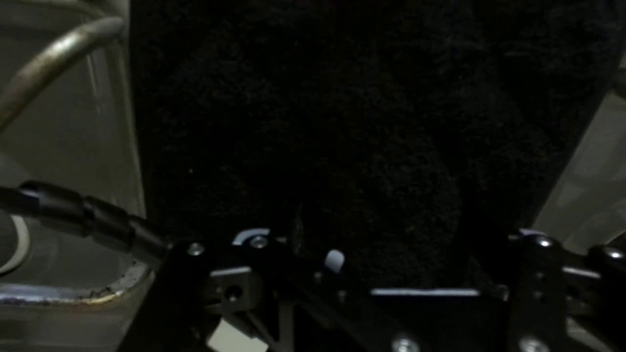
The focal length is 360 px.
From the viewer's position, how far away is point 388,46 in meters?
0.13

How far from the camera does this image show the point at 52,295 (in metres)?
0.14

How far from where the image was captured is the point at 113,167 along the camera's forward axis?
17.1cm

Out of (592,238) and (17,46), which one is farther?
(592,238)

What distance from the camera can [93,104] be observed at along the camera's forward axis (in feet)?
0.51

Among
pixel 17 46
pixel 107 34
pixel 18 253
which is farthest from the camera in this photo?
pixel 18 253

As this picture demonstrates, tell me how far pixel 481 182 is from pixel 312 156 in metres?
0.07

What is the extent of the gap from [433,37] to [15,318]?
0.27m

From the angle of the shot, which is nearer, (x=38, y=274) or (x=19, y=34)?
(x=19, y=34)

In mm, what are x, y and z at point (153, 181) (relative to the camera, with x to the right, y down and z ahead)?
(-70, 2, 155)

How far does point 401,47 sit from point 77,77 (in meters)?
0.13

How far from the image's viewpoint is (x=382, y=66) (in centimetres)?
13.6

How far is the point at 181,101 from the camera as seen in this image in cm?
14.1

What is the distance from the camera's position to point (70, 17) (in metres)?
0.14

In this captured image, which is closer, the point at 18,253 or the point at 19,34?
the point at 19,34

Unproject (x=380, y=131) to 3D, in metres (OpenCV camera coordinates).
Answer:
(0.027, -0.019, 0.147)

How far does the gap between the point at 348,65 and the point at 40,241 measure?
18.6 centimetres

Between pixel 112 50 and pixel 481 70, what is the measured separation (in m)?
0.14

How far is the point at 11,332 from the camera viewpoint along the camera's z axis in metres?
0.22

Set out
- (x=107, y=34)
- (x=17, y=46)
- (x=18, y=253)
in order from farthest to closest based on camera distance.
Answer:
(x=18, y=253), (x=17, y=46), (x=107, y=34)

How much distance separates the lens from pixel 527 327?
75mm

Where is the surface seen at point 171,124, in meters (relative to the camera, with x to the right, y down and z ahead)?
(-0.058, -0.021, 0.145)
